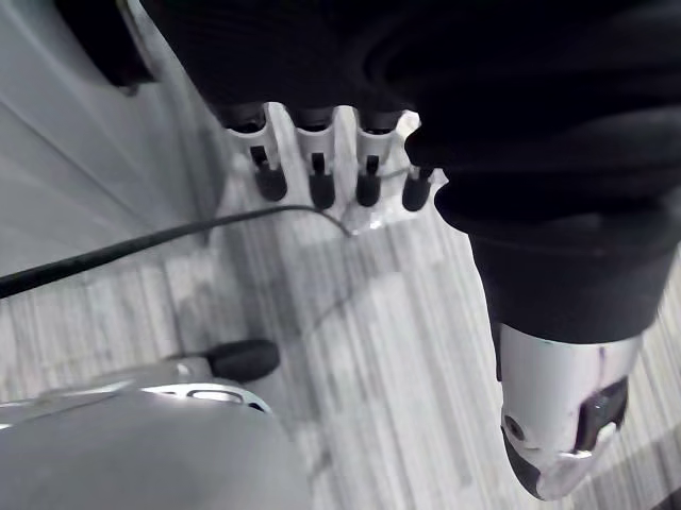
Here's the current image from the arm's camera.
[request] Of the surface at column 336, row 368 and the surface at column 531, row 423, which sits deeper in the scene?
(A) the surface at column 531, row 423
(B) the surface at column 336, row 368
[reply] B
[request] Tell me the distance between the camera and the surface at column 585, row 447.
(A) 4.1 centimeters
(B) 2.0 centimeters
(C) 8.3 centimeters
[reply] C
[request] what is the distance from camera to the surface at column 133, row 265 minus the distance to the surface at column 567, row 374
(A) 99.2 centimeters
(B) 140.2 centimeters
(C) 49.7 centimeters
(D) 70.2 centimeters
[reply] C
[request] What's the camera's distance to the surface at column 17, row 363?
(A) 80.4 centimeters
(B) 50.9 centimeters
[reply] B
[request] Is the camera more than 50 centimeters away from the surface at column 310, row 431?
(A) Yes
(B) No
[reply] A
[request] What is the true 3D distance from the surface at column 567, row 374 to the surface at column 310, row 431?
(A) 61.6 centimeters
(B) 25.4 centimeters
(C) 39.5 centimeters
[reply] A
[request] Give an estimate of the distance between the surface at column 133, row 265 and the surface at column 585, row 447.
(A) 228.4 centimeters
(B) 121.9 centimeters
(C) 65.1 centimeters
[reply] C
